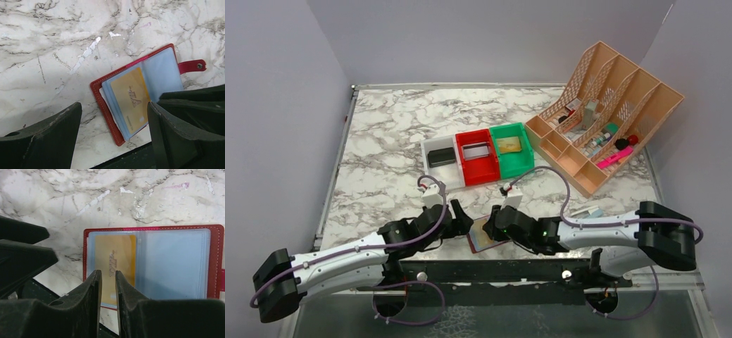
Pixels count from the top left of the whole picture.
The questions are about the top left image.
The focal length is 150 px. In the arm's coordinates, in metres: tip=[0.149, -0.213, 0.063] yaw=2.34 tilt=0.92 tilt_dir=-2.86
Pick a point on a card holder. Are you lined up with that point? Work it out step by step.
Card holder: pixel (163, 74)
Spot straight below the gripper: (93, 97)
Gap right in the image ≈ 0.116 m
Gap up in the image ≈ 0.029 m
Image right, in the arm's axes = (cos(yaw), sin(yaw)) = (cos(2.34), sin(2.34)) = (-0.696, 0.718)
Image up, in the arm's axes = (-sin(yaw), cos(yaw)) = (-0.718, -0.696)
Move = gap right × image right + gap up × image up = 0.116 × (-0.696, 0.718) + 0.029 × (-0.718, -0.696) = (-0.102, 0.063) m
Target = tip + move = (0.149, -0.213) + (-0.102, 0.063) = (0.047, -0.150) m
Length of the move = √((-0.102)² + 0.063²) = 0.120 m
Lined up (within 0.02 m)? 0.120 ≥ 0.02, so no
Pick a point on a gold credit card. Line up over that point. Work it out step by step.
Gold credit card: pixel (130, 96)
Spot straight below the gripper: (93, 97)
Gap right in the image ≈ 0.052 m
Gap up in the image ≈ -0.003 m
Image right, in the arm's axes = (cos(yaw), sin(yaw)) = (cos(2.34), sin(2.34)) = (-0.696, 0.718)
Image up, in the arm's axes = (-sin(yaw), cos(yaw)) = (-0.718, -0.696)
Move = gap right × image right + gap up × image up = 0.052 × (-0.696, 0.718) + (-0.003) × (-0.718, -0.696) = (-0.034, 0.039) m
Target = tip + move = (0.149, -0.213) + (-0.034, 0.039) = (0.115, -0.174) m
Length of the move = √((-0.034)² + 0.039²) = 0.052 m
Lined up already (within 0.02 m)? 0.052 ≥ 0.02, so no
